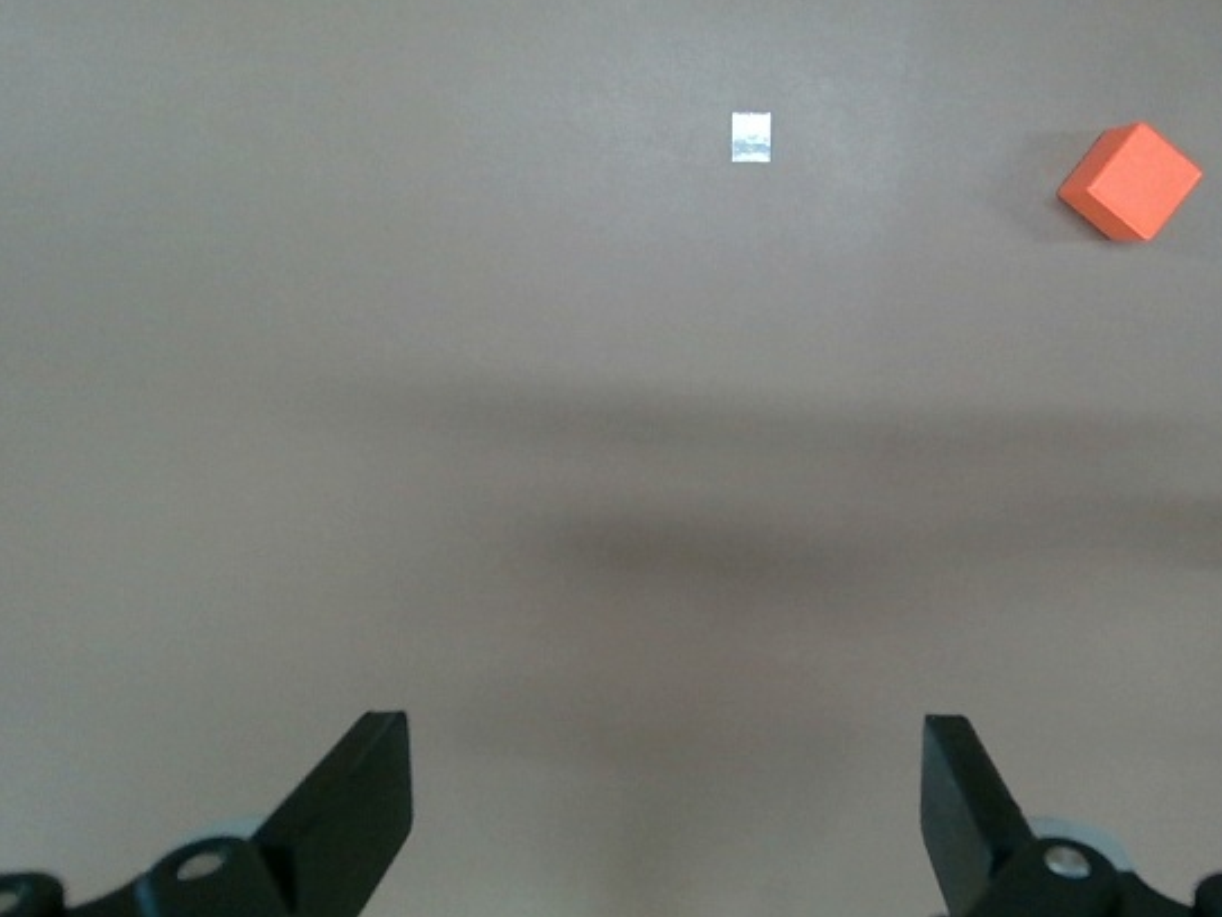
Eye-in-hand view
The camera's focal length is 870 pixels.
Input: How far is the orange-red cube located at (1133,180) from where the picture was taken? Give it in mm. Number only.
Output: 500
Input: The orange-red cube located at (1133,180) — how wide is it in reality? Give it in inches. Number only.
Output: 2.3
